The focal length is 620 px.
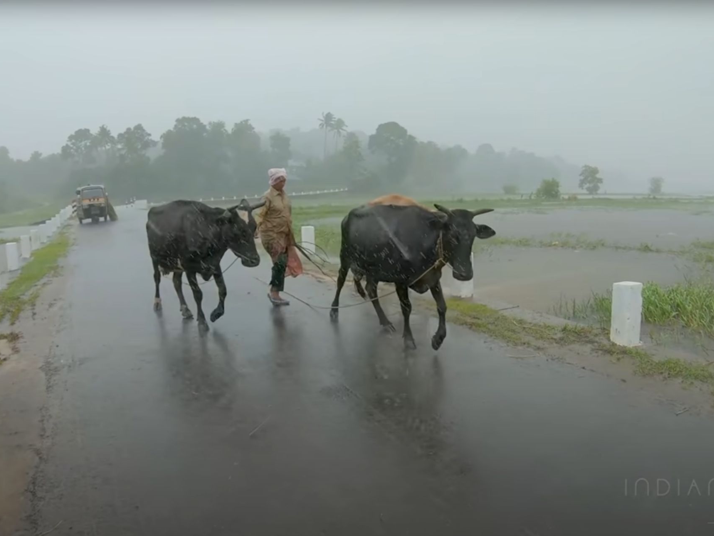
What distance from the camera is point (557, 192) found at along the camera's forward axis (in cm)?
5670

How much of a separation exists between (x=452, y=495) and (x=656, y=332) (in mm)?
5377

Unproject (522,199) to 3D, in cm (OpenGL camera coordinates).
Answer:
(1506, 624, -5532)

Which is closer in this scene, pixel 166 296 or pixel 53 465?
pixel 53 465

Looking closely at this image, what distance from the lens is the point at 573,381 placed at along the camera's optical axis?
6247 mm

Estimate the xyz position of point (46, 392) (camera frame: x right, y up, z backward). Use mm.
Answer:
(-3190, -1276, -6432)

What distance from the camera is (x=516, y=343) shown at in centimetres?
771

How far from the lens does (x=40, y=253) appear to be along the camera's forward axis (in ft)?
63.4

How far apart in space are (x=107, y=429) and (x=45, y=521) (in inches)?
57.7

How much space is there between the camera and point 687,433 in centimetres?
491

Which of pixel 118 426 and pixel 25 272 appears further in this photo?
pixel 25 272

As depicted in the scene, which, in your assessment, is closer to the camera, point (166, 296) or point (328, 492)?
point (328, 492)

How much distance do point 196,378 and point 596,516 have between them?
14.4 ft

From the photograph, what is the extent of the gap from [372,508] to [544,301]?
7447 mm

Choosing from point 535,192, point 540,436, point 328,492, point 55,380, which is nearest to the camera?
point 328,492

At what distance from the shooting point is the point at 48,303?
1116cm

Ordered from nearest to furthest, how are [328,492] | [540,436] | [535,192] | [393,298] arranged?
[328,492] < [540,436] < [393,298] < [535,192]

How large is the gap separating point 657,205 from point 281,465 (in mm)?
45222

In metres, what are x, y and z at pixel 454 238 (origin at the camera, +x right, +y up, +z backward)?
(1.15, 0.34, -7.22)

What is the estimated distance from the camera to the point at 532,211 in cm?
3776

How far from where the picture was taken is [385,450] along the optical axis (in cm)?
483

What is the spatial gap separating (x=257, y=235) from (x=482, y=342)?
13.3ft

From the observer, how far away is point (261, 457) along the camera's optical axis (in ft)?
15.6
